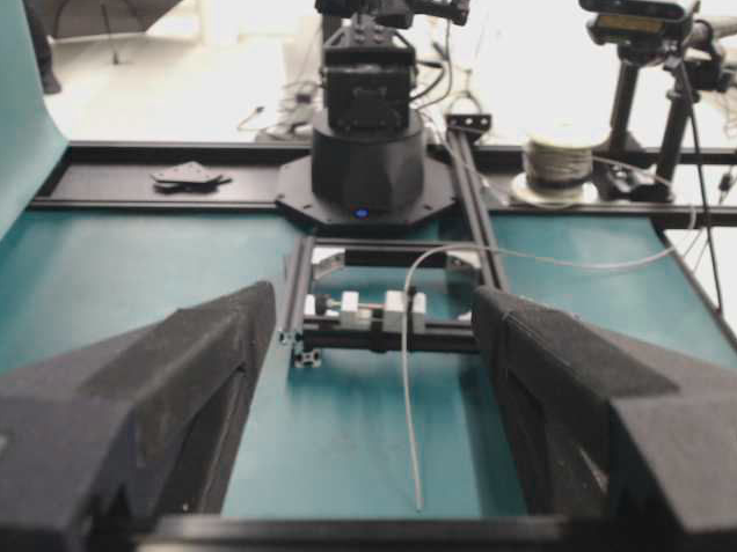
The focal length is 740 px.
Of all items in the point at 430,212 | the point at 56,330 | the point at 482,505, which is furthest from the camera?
the point at 430,212

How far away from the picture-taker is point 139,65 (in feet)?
10.307

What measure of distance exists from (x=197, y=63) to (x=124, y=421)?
331.9cm

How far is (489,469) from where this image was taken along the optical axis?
51.2 cm

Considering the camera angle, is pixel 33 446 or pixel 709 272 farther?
pixel 709 272

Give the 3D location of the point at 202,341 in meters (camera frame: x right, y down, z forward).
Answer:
(-0.026, 0.010, 0.116)

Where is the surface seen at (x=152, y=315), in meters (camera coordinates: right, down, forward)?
(-0.193, 0.035, 0.655)

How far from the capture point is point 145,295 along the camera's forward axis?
0.681 metres

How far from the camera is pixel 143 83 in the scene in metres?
2.934

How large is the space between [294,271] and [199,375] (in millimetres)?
543

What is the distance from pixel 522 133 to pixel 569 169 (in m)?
0.213

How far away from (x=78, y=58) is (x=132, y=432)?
3.511m

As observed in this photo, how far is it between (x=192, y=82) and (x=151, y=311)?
247.4cm

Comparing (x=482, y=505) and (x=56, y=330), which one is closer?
(x=482, y=505)

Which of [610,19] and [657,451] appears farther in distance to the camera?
[610,19]

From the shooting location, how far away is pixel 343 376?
1.943 ft

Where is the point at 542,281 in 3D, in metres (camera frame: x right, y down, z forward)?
(0.171, 0.006, 0.725)

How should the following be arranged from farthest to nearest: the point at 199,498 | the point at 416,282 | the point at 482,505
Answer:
the point at 416,282 > the point at 482,505 > the point at 199,498

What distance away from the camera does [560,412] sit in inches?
4.62

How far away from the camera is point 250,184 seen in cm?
88.8

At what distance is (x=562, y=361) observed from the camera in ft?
0.373

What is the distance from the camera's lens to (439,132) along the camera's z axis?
973mm

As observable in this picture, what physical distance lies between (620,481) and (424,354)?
0.524 m
